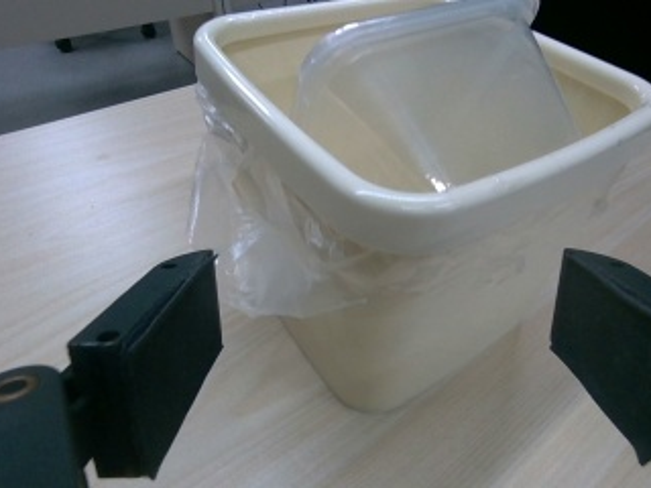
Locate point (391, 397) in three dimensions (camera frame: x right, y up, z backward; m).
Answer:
(0.034, -0.077, -0.221)

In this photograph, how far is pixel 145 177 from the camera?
1.225 feet

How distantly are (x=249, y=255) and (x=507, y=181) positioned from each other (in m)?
0.111

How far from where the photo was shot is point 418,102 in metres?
0.162

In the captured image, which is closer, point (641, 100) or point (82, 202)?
point (641, 100)

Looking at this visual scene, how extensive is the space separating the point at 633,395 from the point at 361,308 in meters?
0.093

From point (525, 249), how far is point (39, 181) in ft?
1.205

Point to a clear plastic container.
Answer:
[452, 86]

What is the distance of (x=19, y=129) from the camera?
5.571 feet

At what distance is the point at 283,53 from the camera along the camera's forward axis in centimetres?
22.8

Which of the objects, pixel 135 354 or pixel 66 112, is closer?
pixel 135 354

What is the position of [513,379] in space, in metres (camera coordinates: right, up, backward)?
(0.108, -0.078, -0.246)

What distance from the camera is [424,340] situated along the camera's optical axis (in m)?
0.186

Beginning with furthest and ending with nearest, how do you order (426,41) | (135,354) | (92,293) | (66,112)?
(66,112), (92,293), (426,41), (135,354)

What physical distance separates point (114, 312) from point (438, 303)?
0.393ft

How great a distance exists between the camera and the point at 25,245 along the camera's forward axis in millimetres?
317

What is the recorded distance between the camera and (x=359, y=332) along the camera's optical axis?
0.173 metres

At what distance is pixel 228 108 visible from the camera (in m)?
0.177
